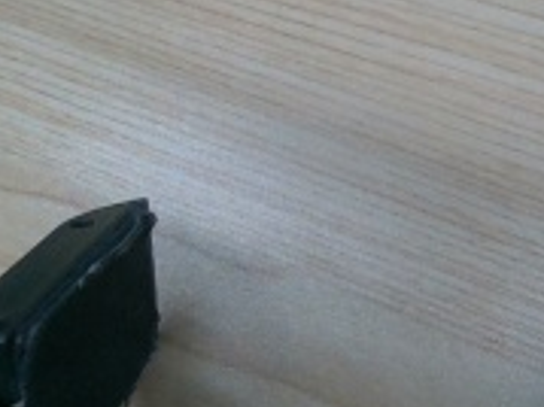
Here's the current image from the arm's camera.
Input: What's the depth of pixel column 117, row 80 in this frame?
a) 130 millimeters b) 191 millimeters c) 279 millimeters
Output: a) 130 millimeters
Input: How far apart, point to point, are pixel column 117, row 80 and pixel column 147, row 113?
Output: 10 millimeters
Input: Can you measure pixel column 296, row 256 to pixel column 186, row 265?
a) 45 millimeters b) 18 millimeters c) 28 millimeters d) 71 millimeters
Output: b) 18 millimeters
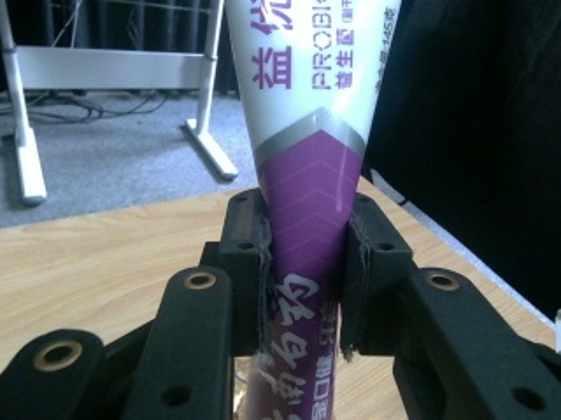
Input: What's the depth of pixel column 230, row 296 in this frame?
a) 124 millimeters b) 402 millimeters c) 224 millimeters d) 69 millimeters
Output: d) 69 millimeters
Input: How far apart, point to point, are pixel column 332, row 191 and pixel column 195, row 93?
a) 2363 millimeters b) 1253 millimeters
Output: a) 2363 millimeters
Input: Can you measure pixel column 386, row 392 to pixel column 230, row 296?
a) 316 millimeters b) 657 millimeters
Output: a) 316 millimeters
